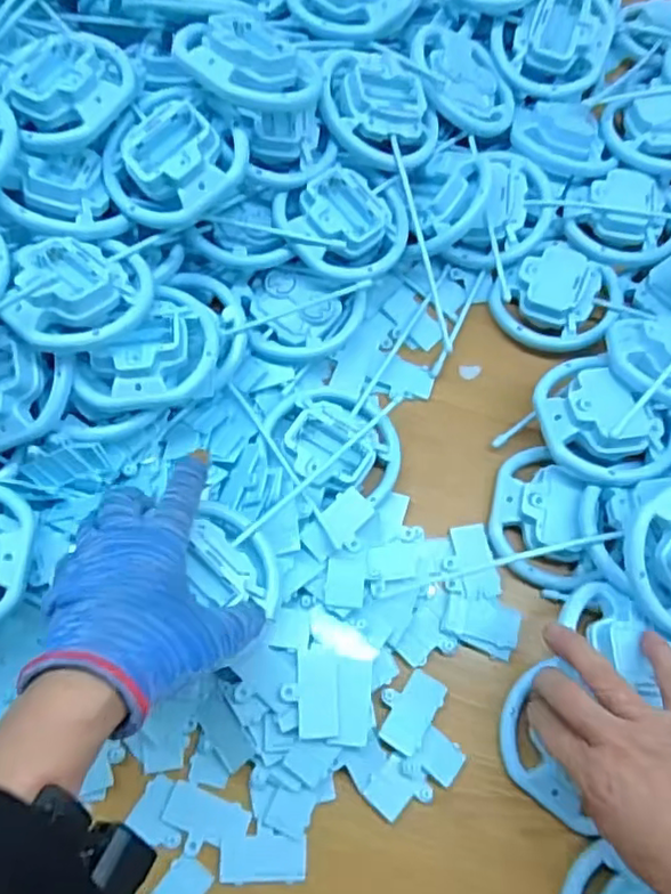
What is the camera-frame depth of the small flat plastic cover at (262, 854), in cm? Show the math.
Opposite edges: (219, 858), (306, 856)
Physical size across the view ≈ 5.3 cm
Size in the image = √((306 - 219)² + (858 - 856)²) = 87 px
Focal length ≈ 700 px
Depth = focal length · physical size / size in the image = 700 · 5.3 / 87 = 42.6 cm
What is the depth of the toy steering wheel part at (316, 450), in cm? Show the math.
Opposite edges: (269, 436), (398, 436)
Physical size across the view ≈ 9.4 cm
Size in the image = 398 - 269 = 129 px
Depth = focal length · physical size / size in the image = 700 · 9.4 / 129 = 51.0 cm
